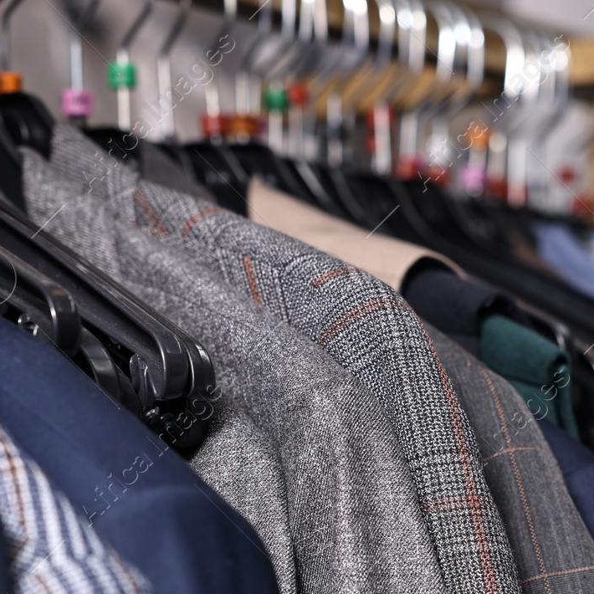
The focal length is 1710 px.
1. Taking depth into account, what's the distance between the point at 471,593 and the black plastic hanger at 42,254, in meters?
~0.28 meters
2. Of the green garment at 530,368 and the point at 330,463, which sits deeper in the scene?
the green garment at 530,368
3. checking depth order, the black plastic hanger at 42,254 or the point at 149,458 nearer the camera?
the point at 149,458
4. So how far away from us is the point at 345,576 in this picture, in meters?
~0.81 meters
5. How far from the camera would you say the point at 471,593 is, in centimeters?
~85 centimeters
